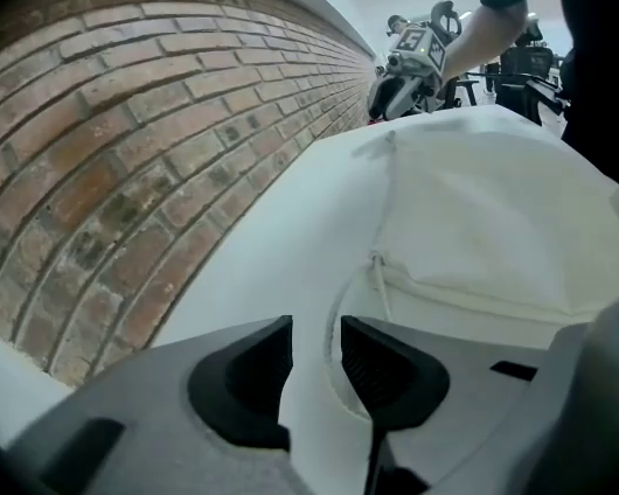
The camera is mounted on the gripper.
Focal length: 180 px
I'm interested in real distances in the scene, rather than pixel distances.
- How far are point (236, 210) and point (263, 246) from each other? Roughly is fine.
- 138 mm.
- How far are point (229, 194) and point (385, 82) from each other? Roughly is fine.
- 380 mm.
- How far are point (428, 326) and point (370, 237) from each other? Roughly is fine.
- 101 mm.
